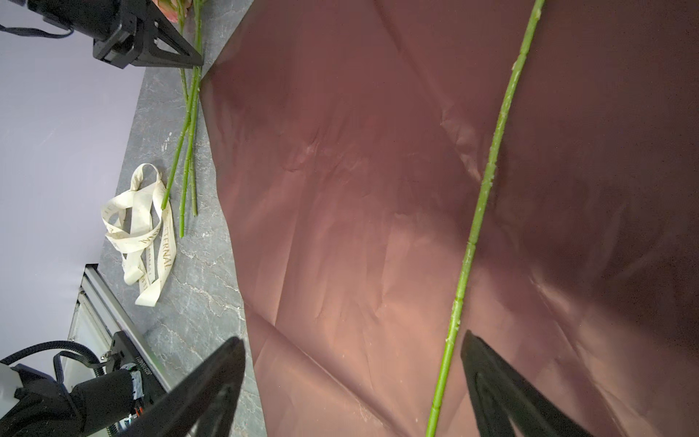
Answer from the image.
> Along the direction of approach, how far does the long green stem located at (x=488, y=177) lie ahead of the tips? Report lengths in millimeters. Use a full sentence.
Along where the gripper points, the separation between its tips and the long green stem located at (x=488, y=177) is 98 millimeters.
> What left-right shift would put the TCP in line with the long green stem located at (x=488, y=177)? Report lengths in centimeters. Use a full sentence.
For the fingers to line up with the long green stem located at (x=488, y=177), the hand should shift 9.6 centimeters to the right.
